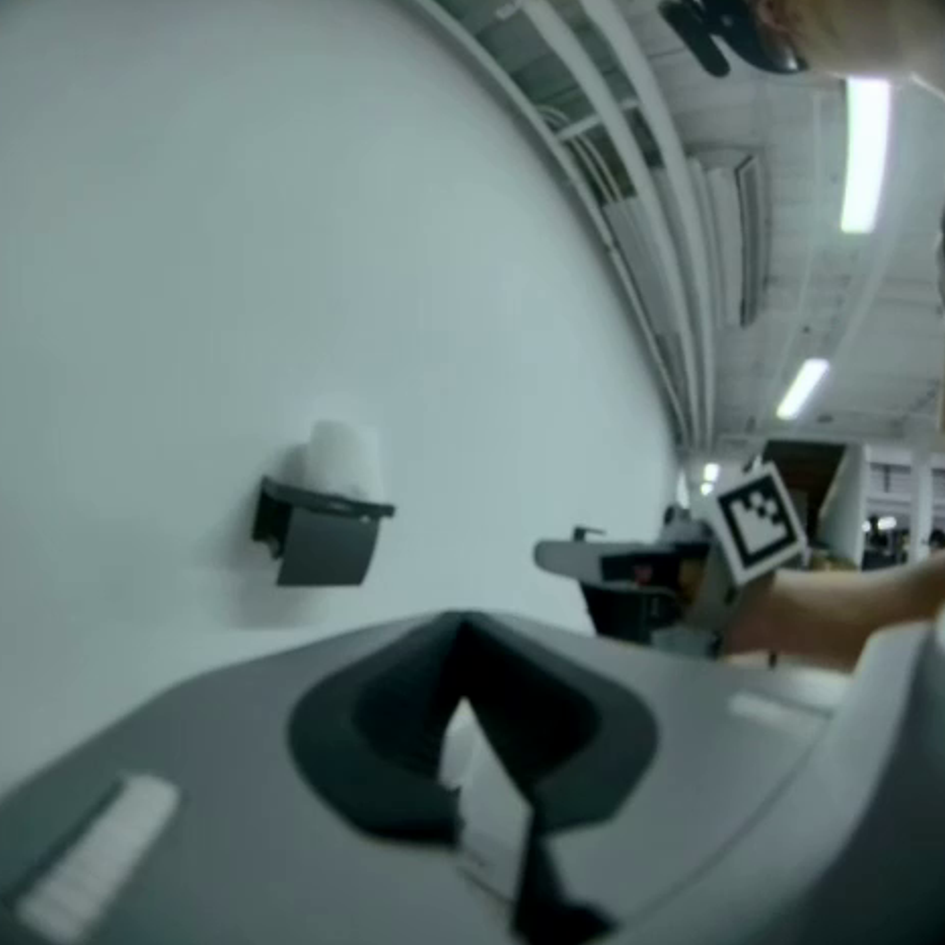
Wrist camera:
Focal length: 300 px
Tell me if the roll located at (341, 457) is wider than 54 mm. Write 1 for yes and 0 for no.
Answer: 1
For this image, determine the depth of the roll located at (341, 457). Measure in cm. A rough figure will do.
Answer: approx. 38 cm
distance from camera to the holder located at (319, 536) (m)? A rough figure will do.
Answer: approx. 0.36 m
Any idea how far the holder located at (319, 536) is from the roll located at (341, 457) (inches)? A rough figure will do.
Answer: approx. 4 in
